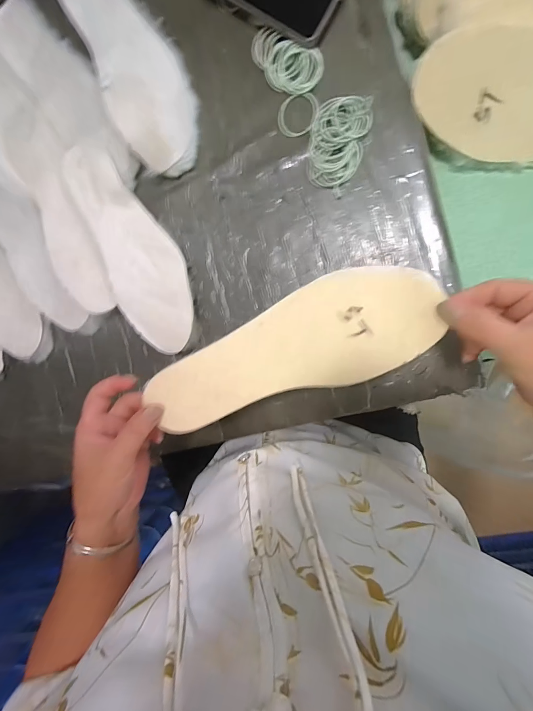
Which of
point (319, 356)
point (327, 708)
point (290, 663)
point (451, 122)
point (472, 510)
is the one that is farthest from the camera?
point (472, 510)

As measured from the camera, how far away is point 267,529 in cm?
23.3

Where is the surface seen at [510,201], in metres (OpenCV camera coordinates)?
(0.270, -0.170, 0.342)

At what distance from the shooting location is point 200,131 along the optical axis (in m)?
0.36

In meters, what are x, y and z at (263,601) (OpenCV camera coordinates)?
(-0.002, 0.167, 0.210)

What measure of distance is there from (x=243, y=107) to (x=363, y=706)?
487 mm

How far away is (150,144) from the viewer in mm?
359

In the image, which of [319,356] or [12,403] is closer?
[319,356]

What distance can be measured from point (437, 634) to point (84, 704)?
0.20 metres

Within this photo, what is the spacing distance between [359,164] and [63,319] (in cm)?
43.0

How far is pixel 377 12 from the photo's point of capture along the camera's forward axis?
0.30 m

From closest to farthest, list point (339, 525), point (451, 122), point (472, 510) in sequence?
point (339, 525) → point (451, 122) → point (472, 510)

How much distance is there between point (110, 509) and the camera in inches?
10.99

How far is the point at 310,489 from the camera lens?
0.849 feet

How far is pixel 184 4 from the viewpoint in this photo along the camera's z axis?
0.34m

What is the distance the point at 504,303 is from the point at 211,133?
13.66 inches

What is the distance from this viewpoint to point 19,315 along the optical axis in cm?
43.0

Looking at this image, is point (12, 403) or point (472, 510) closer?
point (12, 403)

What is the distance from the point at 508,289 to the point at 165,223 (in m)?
0.35

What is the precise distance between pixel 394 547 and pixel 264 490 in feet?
0.34

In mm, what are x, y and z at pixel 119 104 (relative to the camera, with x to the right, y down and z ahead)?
(-166, -284, 350)

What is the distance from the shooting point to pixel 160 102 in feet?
1.15

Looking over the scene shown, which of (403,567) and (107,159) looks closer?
(403,567)
